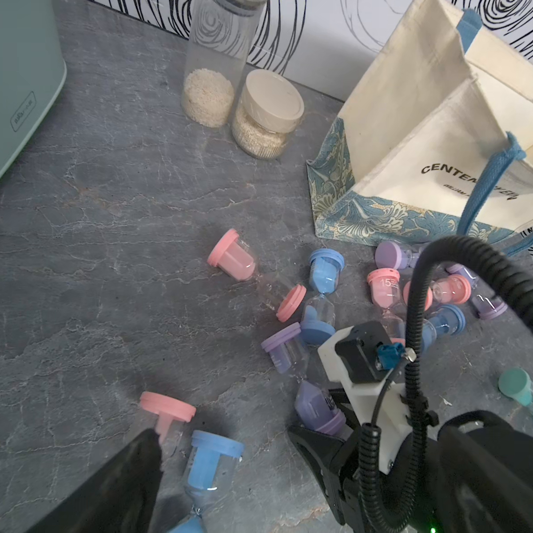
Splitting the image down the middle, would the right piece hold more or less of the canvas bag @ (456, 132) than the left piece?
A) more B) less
A)
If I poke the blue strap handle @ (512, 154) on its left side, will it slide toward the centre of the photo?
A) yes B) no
B)
